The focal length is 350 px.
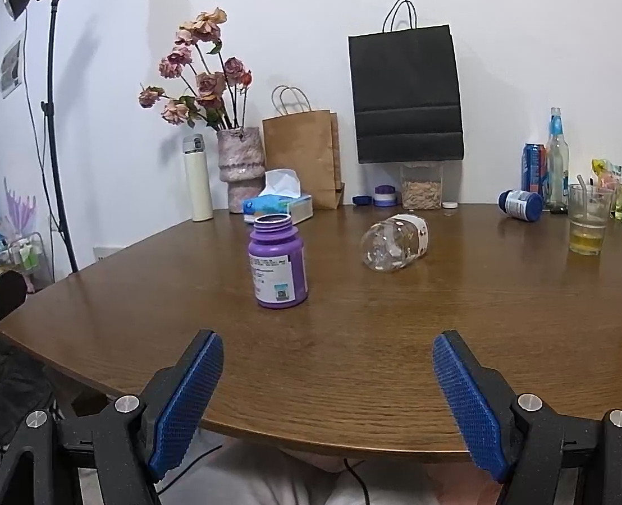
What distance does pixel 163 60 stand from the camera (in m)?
0.80

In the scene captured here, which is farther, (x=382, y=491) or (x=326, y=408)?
(x=382, y=491)

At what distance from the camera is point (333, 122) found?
0.87 metres

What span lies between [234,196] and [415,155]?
50.1 cm

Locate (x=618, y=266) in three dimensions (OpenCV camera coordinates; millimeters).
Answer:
(462, 27, 365)

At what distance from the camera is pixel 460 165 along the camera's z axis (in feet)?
2.73

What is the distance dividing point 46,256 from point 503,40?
2.27 m

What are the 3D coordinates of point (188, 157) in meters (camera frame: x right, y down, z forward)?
(-0.330, -0.250, 0.857)

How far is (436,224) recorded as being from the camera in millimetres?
679

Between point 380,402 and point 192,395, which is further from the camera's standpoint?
point 380,402

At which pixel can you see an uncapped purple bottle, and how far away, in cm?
(279, 262), 36.9 cm

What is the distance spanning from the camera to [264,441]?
0.21 metres

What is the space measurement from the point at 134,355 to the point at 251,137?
2.355 feet

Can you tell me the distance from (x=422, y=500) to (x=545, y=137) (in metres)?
0.88

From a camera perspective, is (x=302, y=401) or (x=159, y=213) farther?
(x=159, y=213)

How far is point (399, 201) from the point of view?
2.934ft

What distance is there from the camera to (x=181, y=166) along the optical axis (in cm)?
109.7

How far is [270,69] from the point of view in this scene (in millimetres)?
899

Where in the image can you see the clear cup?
[393, 244]
